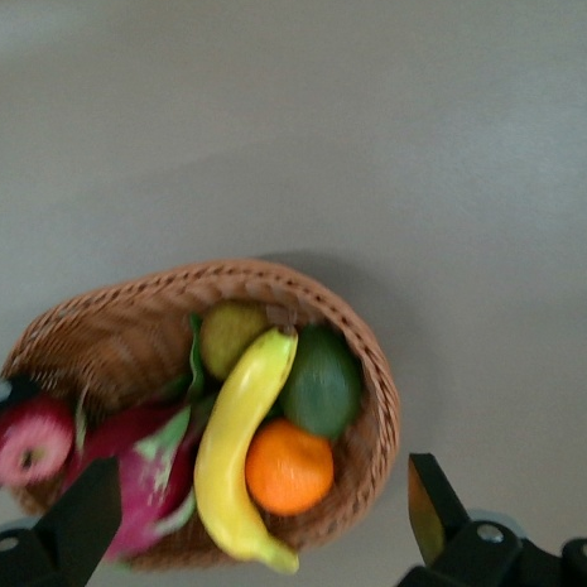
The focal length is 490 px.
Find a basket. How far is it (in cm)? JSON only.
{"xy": [112, 341], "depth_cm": 44.3}
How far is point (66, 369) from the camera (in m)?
0.440
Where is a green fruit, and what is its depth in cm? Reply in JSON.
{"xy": [321, 397], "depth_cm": 35.8}
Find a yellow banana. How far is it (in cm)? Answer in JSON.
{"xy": [231, 518], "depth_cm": 36.1}
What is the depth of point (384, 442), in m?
0.362
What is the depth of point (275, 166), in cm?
41.7
